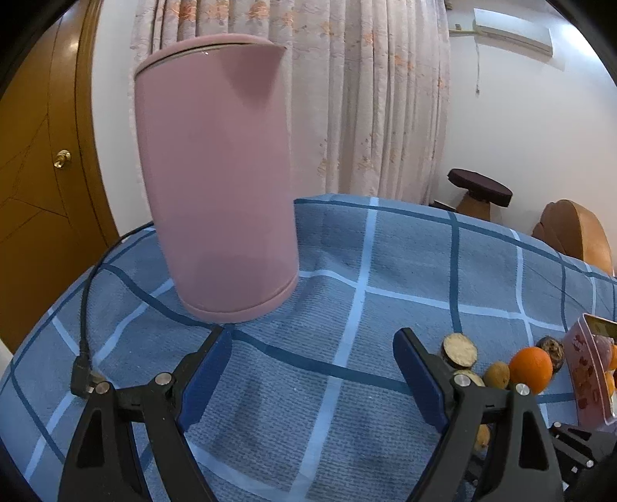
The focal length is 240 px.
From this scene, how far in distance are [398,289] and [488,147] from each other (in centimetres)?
246.0

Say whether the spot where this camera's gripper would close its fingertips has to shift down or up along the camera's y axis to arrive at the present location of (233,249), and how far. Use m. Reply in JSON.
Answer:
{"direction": "up", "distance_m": 0.047}

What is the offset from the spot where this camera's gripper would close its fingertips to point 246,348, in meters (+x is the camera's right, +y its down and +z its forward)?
(-0.052, 0.032, 0.049)

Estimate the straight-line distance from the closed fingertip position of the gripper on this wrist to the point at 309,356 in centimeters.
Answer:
5.7

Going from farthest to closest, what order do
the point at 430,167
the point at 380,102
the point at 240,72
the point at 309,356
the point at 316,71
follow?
the point at 430,167, the point at 380,102, the point at 316,71, the point at 309,356, the point at 240,72

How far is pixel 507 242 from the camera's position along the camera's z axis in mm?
225

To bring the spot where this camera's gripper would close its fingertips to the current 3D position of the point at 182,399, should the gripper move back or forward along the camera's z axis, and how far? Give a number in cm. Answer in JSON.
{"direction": "back", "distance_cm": 7.0}

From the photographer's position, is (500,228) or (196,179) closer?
(196,179)

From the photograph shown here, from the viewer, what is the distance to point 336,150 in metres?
1.093

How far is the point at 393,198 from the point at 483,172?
1.201 m

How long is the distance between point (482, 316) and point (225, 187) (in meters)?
0.269

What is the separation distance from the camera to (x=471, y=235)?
0.779 ft

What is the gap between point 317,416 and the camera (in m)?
0.136

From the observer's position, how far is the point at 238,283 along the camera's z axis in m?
0.185

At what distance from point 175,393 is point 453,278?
0.266 meters

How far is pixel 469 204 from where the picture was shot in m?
1.635

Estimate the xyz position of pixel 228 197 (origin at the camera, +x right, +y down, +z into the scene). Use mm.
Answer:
(-55, -45, 147)

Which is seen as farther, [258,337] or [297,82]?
[297,82]

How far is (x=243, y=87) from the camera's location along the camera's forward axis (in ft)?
0.361

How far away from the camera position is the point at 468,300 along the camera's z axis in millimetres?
217

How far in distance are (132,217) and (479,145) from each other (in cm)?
275.0

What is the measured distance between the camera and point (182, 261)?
170 millimetres

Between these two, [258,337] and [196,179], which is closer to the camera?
[196,179]

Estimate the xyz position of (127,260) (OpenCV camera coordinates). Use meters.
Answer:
(-0.231, -0.007, 0.235)

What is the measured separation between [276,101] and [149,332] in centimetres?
22.4

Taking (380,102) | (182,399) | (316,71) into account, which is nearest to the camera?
(182,399)

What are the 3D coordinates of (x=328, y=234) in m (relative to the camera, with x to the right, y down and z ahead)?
(0.021, -0.037, 0.276)
